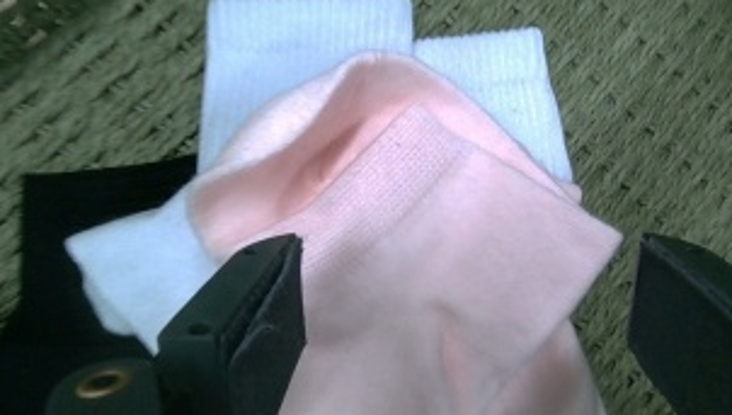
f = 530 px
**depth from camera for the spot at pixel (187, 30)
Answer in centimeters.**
19 cm.

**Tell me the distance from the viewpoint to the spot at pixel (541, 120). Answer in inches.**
7 in.

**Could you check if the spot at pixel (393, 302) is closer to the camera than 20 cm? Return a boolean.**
True

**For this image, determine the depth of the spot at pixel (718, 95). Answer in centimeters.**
20 cm.

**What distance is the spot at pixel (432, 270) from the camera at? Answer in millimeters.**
130 mm.

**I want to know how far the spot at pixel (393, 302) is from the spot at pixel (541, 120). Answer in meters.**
0.09 m.

